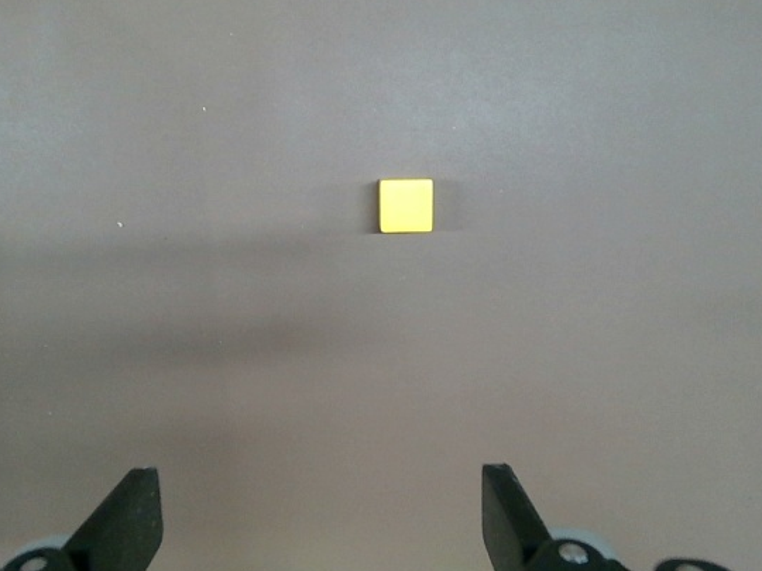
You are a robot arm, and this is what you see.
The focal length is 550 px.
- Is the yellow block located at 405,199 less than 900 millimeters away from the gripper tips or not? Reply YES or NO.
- YES
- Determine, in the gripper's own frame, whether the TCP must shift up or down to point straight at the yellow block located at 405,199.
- up
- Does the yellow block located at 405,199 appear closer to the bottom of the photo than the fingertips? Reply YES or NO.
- NO
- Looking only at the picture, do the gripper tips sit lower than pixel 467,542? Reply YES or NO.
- NO
